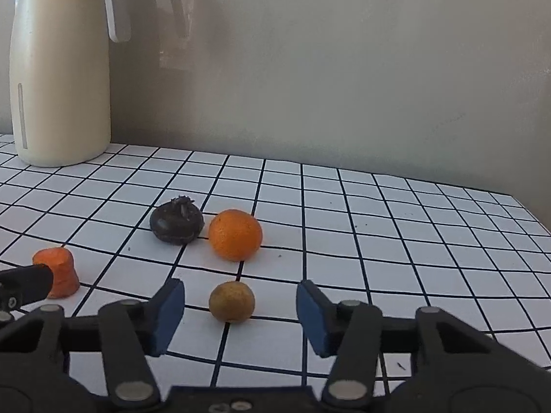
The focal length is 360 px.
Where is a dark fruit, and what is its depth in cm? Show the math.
Position in the image: (176, 221)
Edges: (154, 234), (200, 211)
Apparent span = √((200 − 154)² + (234 − 211)²) = 51 px
Real span ≈ 4.1 cm
Distance from the camera = focal length × real span ÷ apparent span = 360 × 4.1 ÷ 51 = 28.9 cm
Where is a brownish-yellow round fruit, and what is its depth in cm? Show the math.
Position in the image: (230, 302)
Edges: (209, 301), (255, 301)
Apparent span = 255 − 209 = 46 px
Real span ≈ 2.7 cm
Distance from the camera = focal length × real span ÷ apparent span = 360 × 2.7 ÷ 46 = 21.1 cm
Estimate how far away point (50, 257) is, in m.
0.21
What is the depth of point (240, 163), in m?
0.45
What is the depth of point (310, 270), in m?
0.27
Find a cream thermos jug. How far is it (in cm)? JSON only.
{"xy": [71, 6], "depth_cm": 33.3}
